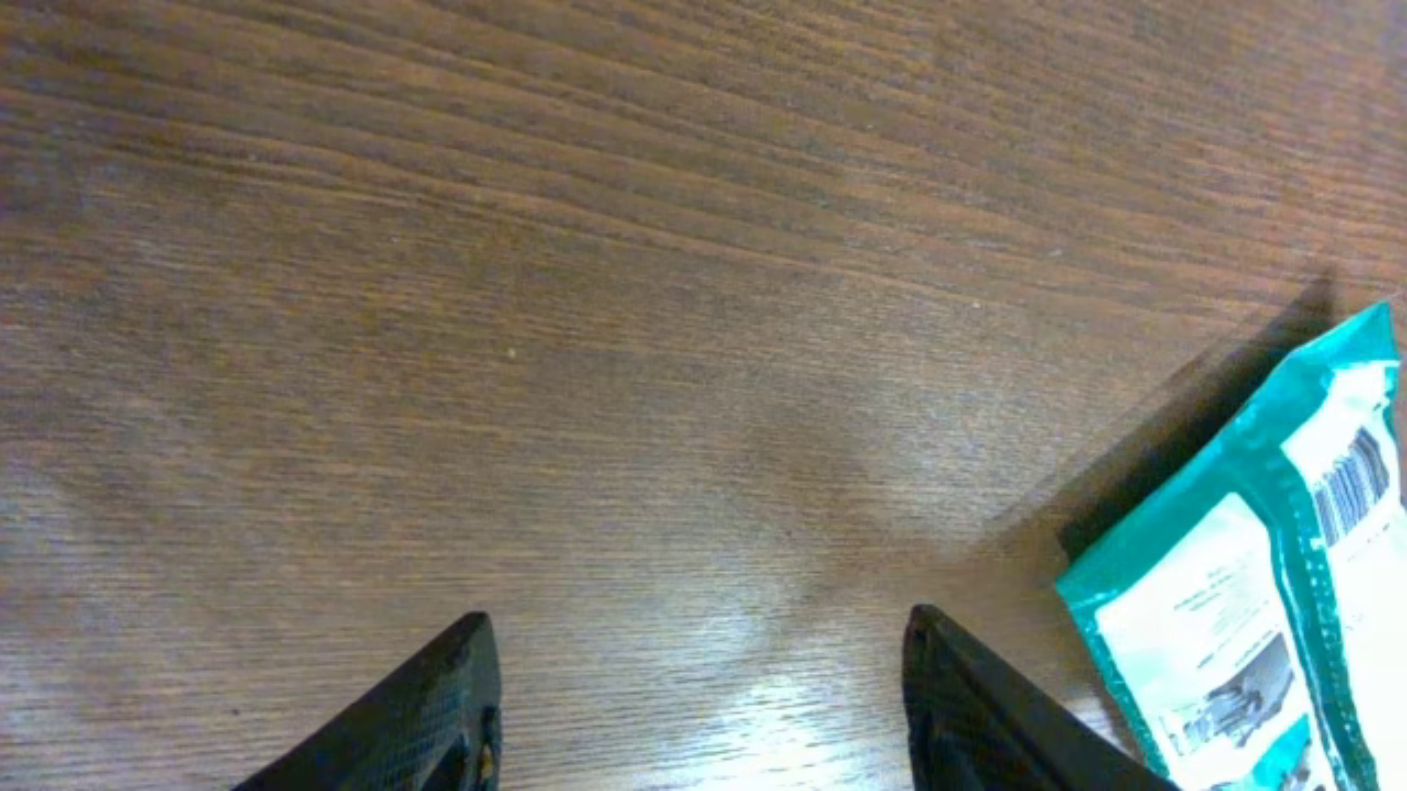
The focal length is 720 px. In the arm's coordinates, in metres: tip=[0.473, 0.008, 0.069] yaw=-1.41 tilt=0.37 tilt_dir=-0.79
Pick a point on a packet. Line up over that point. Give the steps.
Packet: at (1234, 594)
Going straight down, the gripper lands at: (601, 462)
Error right in the picture ≈ 0.185 m
Error up in the picture ≈ -0.052 m
Picture right, in the arm's axes = (cos(yaw), sin(yaw)) = (cos(-1.41), sin(-1.41)) = (0.160, -0.987)
Picture up, in the arm's axes = (-sin(yaw), cos(yaw)) = (0.987, 0.160)
Move = error right × picture right + error up × picture up = 0.185 × (0.160, -0.987) + (-0.052) × (0.987, 0.160) = (-0.022, -0.191) m
Goal = tip + move = (0.473, 0.008) + (-0.022, -0.191) = (0.451, -0.183) m
Distance to move = √((-0.022)² + (-0.191)²) = 0.192 m
Lined up before the move (within 0.02 m)? 0.192 ≥ 0.02, so no
